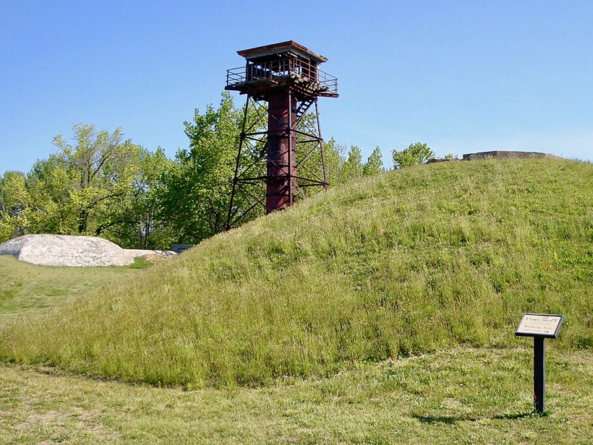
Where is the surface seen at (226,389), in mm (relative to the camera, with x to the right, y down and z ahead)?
(-1365, 3258, 10689)

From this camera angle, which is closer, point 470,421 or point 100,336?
point 470,421

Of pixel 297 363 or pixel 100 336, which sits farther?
pixel 100 336

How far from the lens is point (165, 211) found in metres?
48.5

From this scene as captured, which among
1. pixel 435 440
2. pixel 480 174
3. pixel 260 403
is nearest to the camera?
pixel 435 440

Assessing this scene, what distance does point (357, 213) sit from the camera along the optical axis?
19071mm

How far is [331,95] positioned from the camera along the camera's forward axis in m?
34.6

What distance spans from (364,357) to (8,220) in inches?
1945

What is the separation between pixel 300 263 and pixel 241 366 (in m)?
5.28

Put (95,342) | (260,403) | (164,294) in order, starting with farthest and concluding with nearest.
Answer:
(164,294)
(95,342)
(260,403)

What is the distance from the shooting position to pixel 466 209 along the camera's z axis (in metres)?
17.9

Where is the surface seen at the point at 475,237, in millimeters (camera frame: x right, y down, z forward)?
(5116, 420, 15779)

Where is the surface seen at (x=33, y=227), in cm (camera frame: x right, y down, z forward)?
(-2468, 46, 5102)

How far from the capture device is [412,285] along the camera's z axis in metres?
13.5

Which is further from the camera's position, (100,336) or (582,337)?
(100,336)

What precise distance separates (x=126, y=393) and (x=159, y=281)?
7540 mm

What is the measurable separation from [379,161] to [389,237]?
51519 mm

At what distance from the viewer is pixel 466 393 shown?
9.12m

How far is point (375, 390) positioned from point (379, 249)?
22.7 ft

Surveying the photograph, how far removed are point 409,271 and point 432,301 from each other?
1.60 meters

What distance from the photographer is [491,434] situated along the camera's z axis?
24.2 feet

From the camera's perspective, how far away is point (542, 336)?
25.7ft

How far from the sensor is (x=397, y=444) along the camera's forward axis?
718 cm
